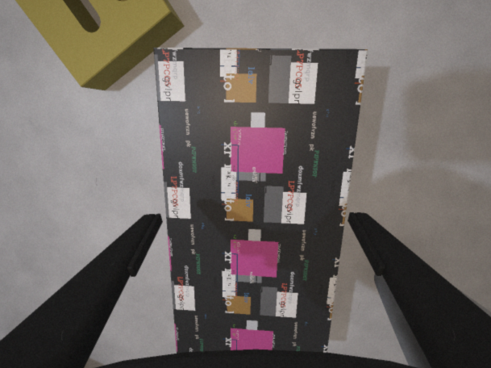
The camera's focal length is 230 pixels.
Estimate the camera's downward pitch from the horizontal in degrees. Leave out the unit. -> 73
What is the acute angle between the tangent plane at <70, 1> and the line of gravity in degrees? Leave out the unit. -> 0
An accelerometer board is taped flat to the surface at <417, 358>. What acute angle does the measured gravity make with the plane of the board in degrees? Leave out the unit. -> 6
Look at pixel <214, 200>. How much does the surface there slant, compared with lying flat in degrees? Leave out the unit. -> 0
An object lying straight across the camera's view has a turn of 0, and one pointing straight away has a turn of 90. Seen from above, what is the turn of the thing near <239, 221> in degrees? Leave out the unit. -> 89
